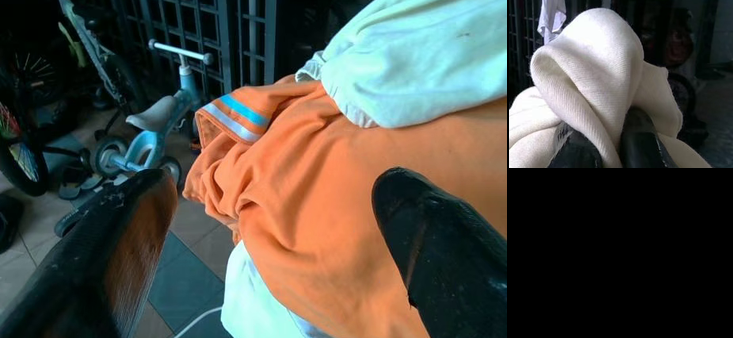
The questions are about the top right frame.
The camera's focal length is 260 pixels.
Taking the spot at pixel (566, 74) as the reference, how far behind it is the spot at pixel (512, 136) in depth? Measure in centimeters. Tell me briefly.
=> By about 2.6 cm.
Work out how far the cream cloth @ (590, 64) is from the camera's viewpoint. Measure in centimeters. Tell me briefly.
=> I'd say 7.7 cm.
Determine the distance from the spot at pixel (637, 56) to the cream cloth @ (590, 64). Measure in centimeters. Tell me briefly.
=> Close to 1.4 cm.
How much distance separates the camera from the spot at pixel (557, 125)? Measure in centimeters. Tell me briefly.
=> Around 9.0 cm.
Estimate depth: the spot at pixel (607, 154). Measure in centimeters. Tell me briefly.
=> It's about 6.5 cm away.
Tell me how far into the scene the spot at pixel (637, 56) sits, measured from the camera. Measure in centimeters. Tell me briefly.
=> 8.1 cm, roughly.
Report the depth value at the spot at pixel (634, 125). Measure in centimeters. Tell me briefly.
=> The camera is 7.3 cm from the spot at pixel (634, 125).
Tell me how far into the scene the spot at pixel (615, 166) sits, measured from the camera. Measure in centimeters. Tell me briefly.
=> Roughly 6.4 cm from the viewpoint.
